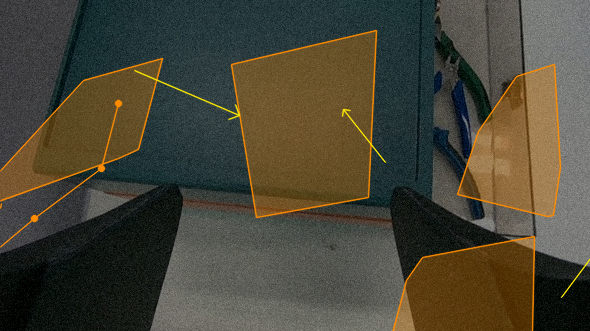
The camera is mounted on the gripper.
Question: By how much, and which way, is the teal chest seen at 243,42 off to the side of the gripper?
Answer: left: 1.1 inches

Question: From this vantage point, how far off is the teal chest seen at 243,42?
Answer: about 9.3 inches

